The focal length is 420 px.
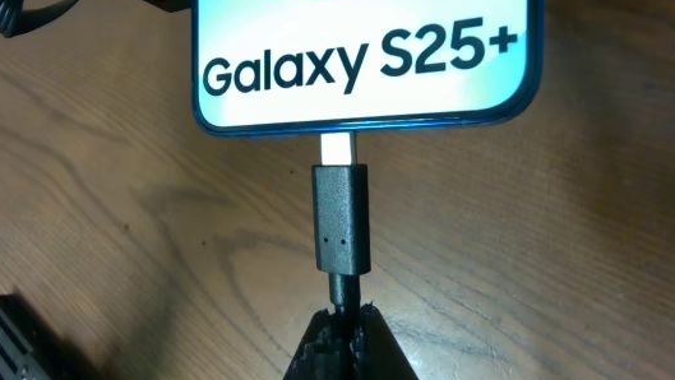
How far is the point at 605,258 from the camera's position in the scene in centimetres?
21.3

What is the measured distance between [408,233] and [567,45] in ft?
0.471

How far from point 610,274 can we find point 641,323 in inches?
1.01

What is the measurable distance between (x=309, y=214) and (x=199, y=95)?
20.2 cm

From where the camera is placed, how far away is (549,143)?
0.234 meters

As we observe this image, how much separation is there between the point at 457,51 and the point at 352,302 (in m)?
0.053

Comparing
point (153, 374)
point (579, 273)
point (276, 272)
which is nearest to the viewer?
point (579, 273)

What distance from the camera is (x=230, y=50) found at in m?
0.093

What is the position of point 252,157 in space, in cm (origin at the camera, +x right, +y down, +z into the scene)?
(-6.7, -2.5, 32.5)

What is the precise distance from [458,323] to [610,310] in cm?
7.7

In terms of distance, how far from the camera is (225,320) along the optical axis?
1.018ft

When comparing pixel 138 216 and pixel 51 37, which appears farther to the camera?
pixel 51 37

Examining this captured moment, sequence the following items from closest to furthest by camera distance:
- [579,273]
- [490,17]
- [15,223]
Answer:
[490,17] → [579,273] → [15,223]

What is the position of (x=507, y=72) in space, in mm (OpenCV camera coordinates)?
(28, -20, 69)

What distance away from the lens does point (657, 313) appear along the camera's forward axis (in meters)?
0.200

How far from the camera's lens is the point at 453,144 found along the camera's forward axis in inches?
10.15

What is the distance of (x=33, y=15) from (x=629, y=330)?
0.949ft

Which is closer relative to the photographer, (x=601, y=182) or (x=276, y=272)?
(x=601, y=182)

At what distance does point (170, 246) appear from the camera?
1.138 ft

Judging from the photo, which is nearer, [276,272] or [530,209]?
[530,209]

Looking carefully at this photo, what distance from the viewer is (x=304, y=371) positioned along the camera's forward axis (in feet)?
0.218

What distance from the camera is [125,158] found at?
1.284 feet

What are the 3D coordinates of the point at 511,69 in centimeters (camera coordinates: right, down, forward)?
(2.9, -2.0, 6.8)
